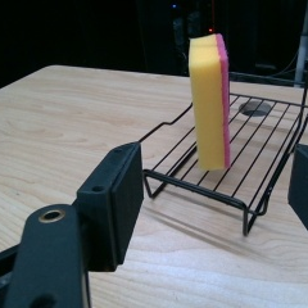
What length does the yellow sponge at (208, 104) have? 4.8 inches
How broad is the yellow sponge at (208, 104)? 1.2 inches
